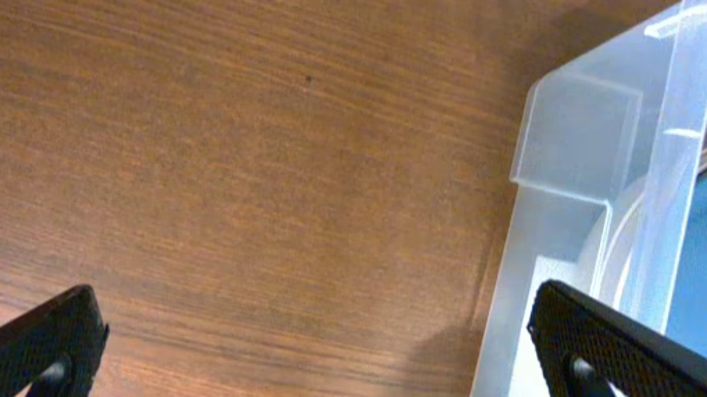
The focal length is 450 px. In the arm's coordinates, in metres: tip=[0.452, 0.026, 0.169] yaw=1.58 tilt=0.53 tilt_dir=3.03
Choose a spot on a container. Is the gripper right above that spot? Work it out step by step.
Container: pixel (664, 113)
Where the gripper would land: (299, 226)
Error right in the picture: about 0.119 m
Error up in the picture: about 0.052 m
Picture right, in the arm's axes = (cos(yaw), sin(yaw)) = (cos(1.58), sin(1.58)) = (-0.009, 1.000)
Picture up, in the arm's axes = (-sin(yaw), cos(yaw)) = (-1.000, -0.009)
Move = error right * picture right + error up * picture up = 0.119 * (-0.009, 1.000) + 0.052 * (-1.000, -0.009) = (-0.053, 0.119) m
Target = tip + move = (0.452, 0.026) + (-0.053, 0.119) = (0.399, 0.145) m
Distance to move = sqrt((-0.053)^2 + 0.119^2) = 0.130 m
Lined up (within 0.02 m)? 0.130 >= 0.02, so no
